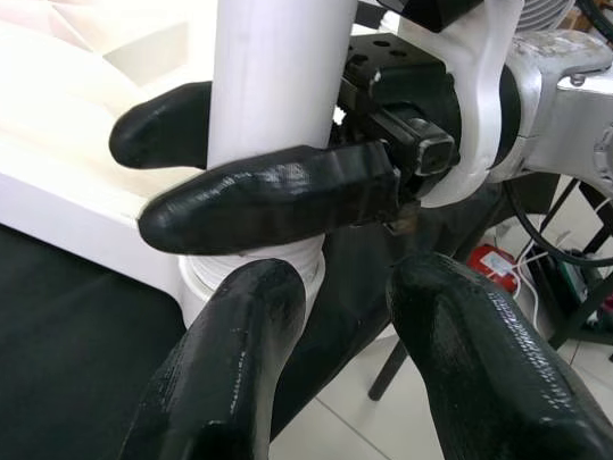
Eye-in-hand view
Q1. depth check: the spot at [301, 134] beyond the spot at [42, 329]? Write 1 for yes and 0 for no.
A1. 0

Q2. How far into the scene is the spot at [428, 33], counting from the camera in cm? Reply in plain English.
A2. In this image, the depth of the spot at [428, 33] is roughly 15.6 centimetres.

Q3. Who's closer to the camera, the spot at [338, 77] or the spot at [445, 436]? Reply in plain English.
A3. Looking at the spot at [338, 77] and the spot at [445, 436], what sits nearer the lens is the spot at [445, 436].

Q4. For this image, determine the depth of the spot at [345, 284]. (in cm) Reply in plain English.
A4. Along the camera's viewing axis, the spot at [345, 284] is 26.3 centimetres out.

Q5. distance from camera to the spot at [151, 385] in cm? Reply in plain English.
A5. Measured from the camera, the spot at [151, 385] is 6.3 centimetres away.

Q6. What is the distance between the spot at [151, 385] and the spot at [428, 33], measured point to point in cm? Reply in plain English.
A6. Measured in 3D, the distance from the spot at [151, 385] to the spot at [428, 33] is 14.1 centimetres.

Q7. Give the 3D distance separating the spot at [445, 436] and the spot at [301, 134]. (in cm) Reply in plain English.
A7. distance from the spot at [445, 436] to the spot at [301, 134] is roughly 9.0 centimetres

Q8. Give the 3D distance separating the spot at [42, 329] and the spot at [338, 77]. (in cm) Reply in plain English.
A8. The real-world distance between the spot at [42, 329] and the spot at [338, 77] is approximately 16.6 centimetres.

